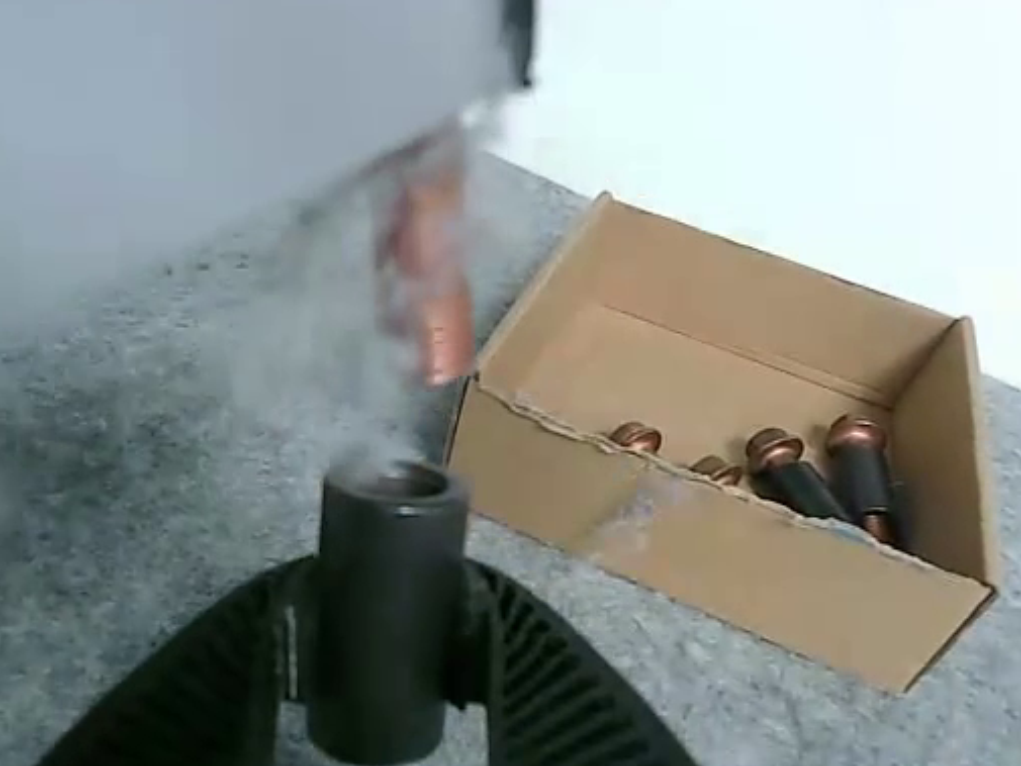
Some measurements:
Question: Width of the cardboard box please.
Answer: 15.0 cm

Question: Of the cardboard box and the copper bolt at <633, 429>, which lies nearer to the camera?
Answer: the copper bolt

